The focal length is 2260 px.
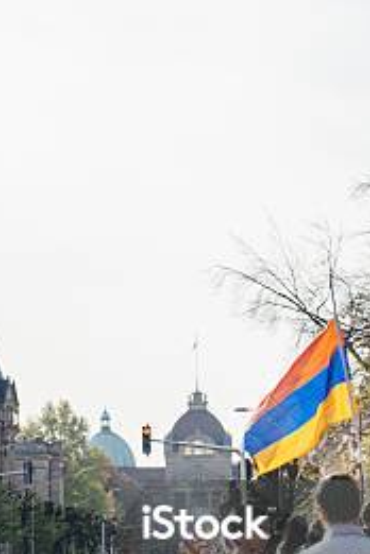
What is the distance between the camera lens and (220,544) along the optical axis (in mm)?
13390

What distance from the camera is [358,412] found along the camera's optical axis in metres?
52.0

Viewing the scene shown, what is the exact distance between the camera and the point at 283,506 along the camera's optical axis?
66.5m

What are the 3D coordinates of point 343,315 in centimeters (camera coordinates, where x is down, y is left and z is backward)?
(86, -355, -5064)

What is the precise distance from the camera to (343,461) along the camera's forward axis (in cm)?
6441

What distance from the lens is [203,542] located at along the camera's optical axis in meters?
13.2

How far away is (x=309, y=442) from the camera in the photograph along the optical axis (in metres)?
16.5

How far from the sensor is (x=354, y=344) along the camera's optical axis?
50681mm

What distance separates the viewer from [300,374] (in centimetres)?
1681

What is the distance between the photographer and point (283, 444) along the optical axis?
16.7 m

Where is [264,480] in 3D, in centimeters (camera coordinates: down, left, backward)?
(481, -188, -5317)
